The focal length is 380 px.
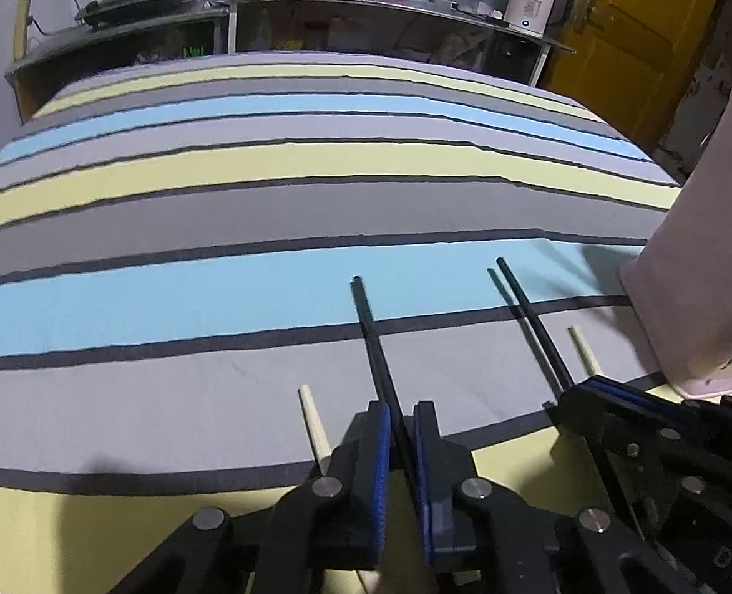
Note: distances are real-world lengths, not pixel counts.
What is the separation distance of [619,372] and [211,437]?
0.18 metres

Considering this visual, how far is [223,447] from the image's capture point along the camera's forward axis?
11.4cm

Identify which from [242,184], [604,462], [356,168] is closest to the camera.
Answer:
[604,462]

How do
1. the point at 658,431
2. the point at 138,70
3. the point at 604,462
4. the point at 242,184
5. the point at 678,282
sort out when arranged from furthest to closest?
the point at 138,70 → the point at 242,184 → the point at 678,282 → the point at 604,462 → the point at 658,431

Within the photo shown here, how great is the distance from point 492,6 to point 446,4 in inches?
6.76

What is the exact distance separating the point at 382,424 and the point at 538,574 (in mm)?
64

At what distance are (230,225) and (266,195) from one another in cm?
3.0

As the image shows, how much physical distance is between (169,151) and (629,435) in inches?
11.56

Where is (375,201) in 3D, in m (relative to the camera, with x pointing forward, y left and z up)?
(0.208, -0.005, 0.053)

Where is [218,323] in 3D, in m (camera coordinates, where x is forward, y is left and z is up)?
(0.145, 0.059, -0.010)

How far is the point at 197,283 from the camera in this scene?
15.6 cm

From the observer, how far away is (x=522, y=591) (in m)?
0.04

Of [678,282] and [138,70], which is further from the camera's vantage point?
[138,70]

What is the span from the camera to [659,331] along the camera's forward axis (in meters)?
0.16

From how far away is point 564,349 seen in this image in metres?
0.16

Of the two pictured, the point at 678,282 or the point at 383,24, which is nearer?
the point at 678,282

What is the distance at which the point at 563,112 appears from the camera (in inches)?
16.54

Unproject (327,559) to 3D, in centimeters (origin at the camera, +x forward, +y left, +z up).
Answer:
(6.4, 0.9, -5.3)

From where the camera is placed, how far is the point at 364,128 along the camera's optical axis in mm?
270

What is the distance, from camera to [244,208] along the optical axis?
192mm

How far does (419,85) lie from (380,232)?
0.26m

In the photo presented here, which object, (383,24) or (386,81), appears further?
(383,24)

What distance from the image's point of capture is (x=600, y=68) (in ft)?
3.77
